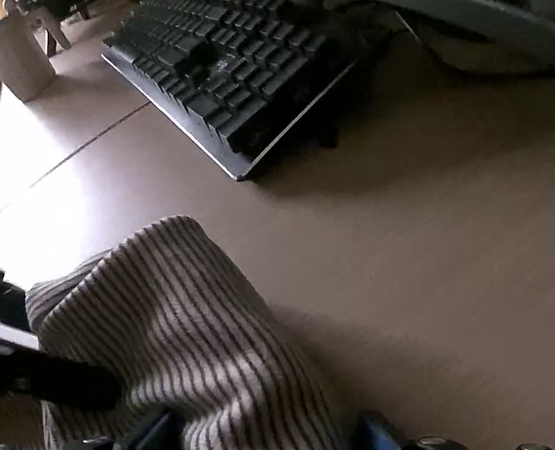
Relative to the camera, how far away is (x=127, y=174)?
34.2 centimetres

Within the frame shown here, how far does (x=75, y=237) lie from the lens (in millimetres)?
314

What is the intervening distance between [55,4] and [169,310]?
82.2 centimetres

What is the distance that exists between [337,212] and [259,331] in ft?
0.36

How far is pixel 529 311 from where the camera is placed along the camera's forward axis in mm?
170

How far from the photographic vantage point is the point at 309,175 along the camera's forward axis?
268 millimetres

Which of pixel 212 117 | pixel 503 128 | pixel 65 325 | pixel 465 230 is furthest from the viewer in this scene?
pixel 212 117

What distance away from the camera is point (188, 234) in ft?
0.56

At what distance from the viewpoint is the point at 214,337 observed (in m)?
0.14

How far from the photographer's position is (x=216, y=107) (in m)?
0.30

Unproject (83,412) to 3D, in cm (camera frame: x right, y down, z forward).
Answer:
(-6.9, 6.4, 14.6)

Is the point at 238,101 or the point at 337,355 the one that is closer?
the point at 337,355

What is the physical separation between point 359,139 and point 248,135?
0.07m

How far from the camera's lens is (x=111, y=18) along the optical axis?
29.40 inches

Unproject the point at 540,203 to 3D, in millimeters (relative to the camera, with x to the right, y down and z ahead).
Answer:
(127, -16, 204)

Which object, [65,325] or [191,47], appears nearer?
[65,325]

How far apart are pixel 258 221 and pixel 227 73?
129 millimetres

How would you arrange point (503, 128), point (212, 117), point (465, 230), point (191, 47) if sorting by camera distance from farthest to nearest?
point (191, 47) → point (212, 117) → point (503, 128) → point (465, 230)

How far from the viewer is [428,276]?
0.647ft

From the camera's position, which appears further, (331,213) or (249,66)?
(249,66)

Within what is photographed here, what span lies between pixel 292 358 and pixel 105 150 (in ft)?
1.01

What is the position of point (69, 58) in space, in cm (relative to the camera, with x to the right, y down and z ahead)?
(-32.1, -27.7, 66.4)

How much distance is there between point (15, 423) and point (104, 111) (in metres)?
0.33
